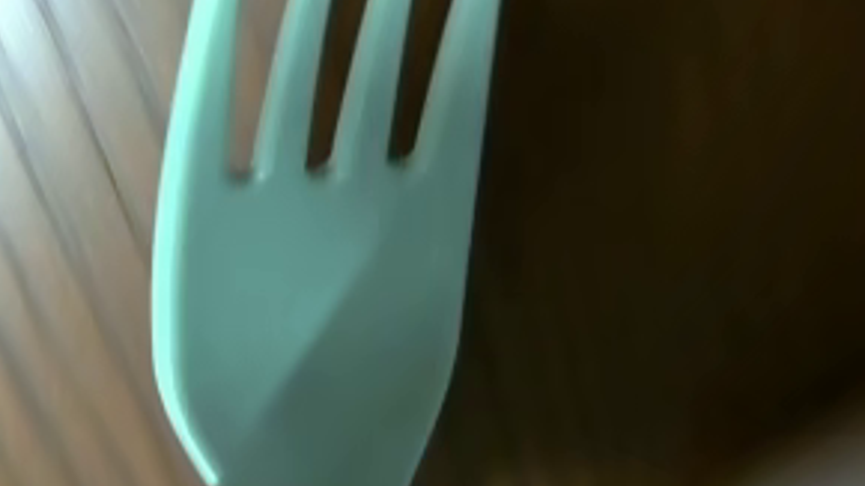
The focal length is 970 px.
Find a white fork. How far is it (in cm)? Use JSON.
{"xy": [305, 257], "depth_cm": 8.5}
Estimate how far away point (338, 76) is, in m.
0.080
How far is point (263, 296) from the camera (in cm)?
8.6
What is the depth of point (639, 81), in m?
0.081
